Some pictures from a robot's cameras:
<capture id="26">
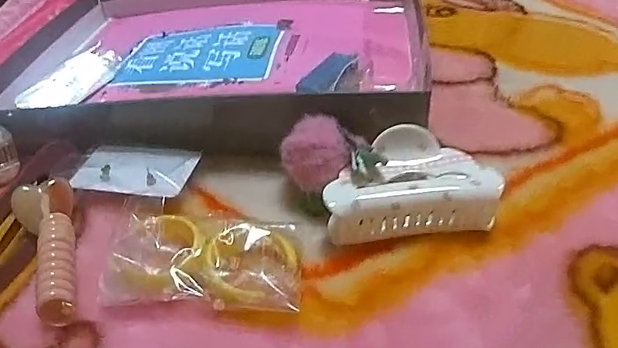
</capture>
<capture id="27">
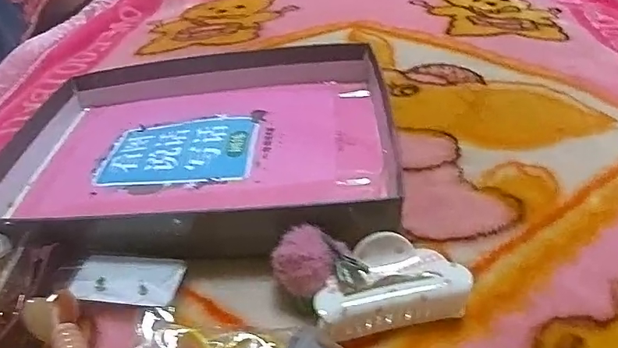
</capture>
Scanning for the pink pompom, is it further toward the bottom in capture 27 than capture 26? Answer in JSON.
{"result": "yes"}

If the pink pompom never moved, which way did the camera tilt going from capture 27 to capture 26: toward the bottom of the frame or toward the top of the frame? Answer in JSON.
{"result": "toward the bottom of the frame"}

